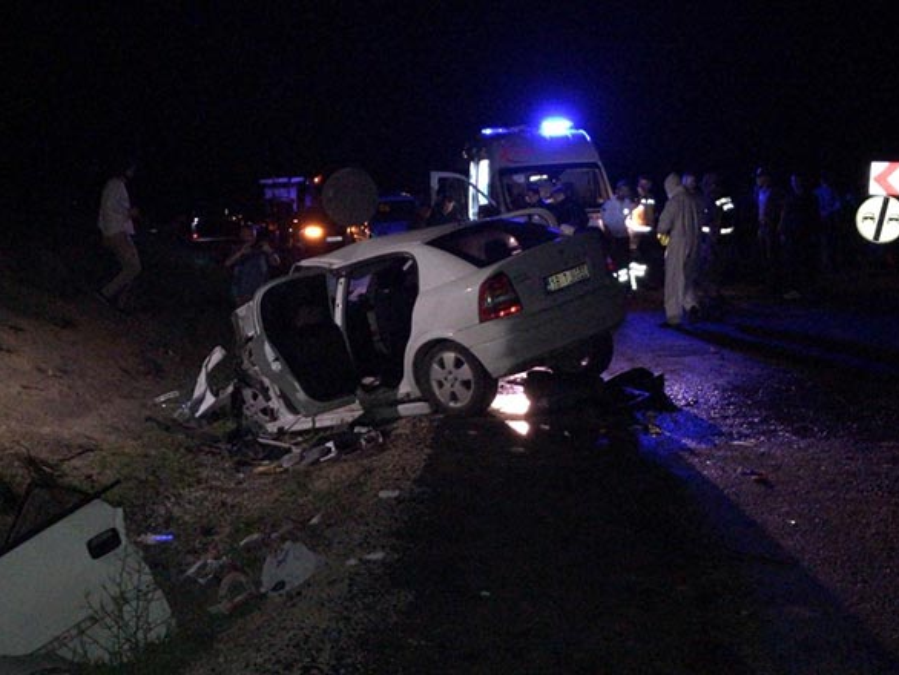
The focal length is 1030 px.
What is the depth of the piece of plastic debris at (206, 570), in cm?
618.0
